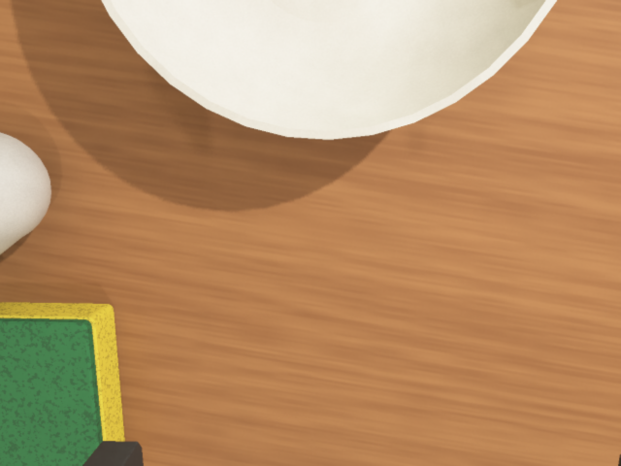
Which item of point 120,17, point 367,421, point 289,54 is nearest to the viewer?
point 120,17

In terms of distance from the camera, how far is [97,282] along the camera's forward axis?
0.239 meters

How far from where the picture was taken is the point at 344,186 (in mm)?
224

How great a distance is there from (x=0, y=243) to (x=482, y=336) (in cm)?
23.4

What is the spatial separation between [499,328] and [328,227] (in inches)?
4.01

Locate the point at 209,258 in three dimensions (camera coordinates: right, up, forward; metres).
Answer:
(-0.052, -0.013, 0.234)

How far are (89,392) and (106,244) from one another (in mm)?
73

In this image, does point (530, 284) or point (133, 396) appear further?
point (133, 396)

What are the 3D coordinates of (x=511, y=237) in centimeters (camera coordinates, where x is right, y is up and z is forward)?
(9.9, -0.2, 22.5)

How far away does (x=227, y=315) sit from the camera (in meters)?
0.239

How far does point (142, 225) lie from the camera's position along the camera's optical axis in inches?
9.15

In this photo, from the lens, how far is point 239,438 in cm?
25.2

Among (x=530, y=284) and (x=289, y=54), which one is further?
(x=530, y=284)

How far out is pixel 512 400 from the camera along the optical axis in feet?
0.789

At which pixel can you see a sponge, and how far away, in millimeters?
(57, 382), 219 millimeters

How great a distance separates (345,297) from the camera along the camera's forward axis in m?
0.234

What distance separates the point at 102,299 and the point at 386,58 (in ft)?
0.610

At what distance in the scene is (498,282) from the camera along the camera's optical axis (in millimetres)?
229
